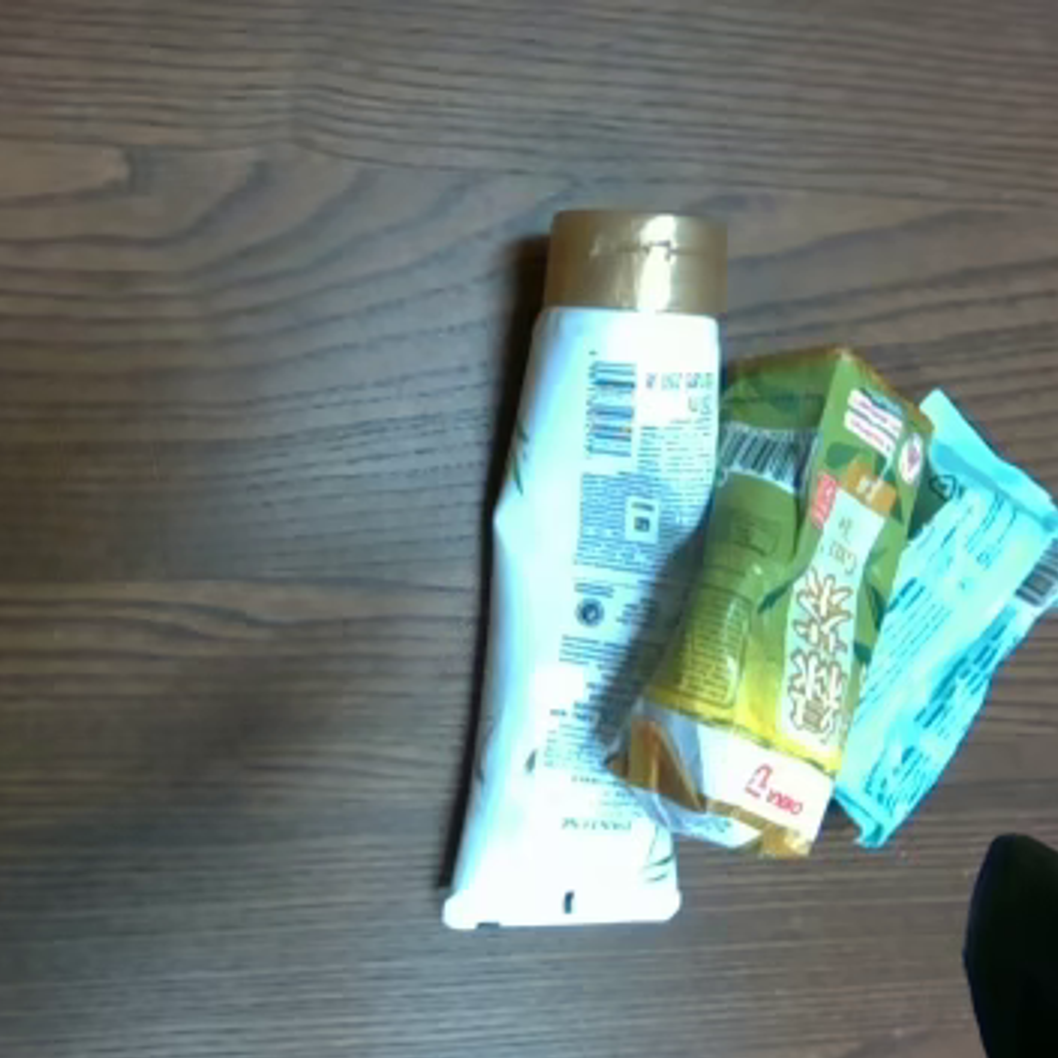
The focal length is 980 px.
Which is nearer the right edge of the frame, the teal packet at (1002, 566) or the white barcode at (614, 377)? The teal packet
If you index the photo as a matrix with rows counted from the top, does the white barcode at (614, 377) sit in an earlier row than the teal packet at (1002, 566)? Yes
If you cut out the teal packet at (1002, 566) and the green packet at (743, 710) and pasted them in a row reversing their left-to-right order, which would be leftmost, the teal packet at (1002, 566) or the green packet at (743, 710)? The teal packet
